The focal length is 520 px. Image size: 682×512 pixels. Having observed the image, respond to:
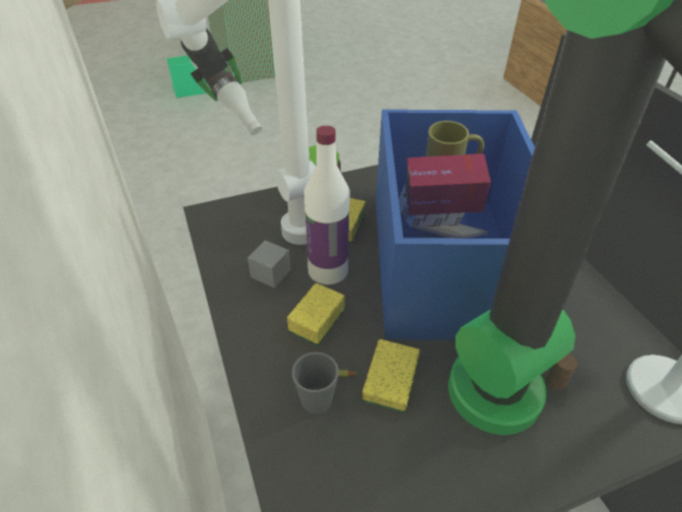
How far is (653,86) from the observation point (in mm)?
433

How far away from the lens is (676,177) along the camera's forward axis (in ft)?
3.34

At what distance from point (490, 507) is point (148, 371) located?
0.49 meters

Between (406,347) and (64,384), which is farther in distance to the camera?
(406,347)

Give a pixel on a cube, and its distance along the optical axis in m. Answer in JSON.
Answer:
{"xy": [269, 263], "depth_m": 0.925}

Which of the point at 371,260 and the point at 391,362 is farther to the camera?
the point at 371,260

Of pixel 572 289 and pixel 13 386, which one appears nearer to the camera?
pixel 13 386

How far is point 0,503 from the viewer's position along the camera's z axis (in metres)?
0.21

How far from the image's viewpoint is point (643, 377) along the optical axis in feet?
2.64

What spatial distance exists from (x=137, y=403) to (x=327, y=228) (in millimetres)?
419

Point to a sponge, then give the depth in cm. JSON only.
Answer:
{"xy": [316, 314], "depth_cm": 85.9}

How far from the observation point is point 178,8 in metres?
0.85

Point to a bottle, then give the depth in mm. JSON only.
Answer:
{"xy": [327, 213], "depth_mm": 845}

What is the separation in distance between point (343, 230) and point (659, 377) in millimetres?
550

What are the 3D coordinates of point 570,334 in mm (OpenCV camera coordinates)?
(304, 104, 684)

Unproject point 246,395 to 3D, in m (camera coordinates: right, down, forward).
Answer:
(-0.146, 0.215, 0.795)

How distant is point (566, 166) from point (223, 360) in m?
0.60

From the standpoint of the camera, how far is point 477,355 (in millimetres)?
691

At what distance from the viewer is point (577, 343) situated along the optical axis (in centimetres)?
86.8

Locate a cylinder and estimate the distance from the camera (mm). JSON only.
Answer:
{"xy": [561, 372], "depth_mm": 777}

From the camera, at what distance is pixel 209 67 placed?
39.65 inches
